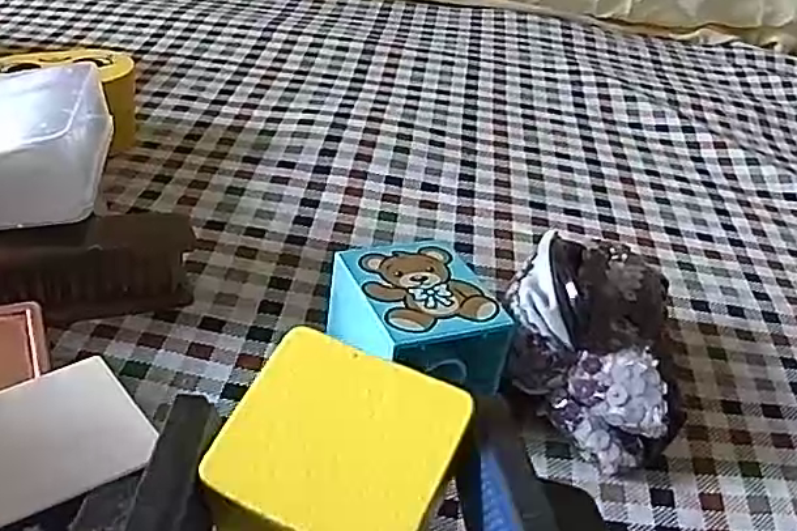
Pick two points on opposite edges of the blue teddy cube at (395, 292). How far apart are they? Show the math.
Actual span ~ 4.7 cm
Edge pixels: (332, 268), (512, 337)
Span in the image = sqrt((512 - 332)**2 + (337 - 268)**2) = 193 px
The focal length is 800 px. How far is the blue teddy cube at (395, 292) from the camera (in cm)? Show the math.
Depth = focal length * actual span / span in the image = 800 * 4.7 / 193 = 19.5 cm
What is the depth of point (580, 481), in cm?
17.8
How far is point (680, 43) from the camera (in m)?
0.475
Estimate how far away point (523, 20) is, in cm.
47.7
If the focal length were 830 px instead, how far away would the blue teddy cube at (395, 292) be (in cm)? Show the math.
Depth = focal length * actual span / span in the image = 830 * 4.7 / 193 = 20.2 cm
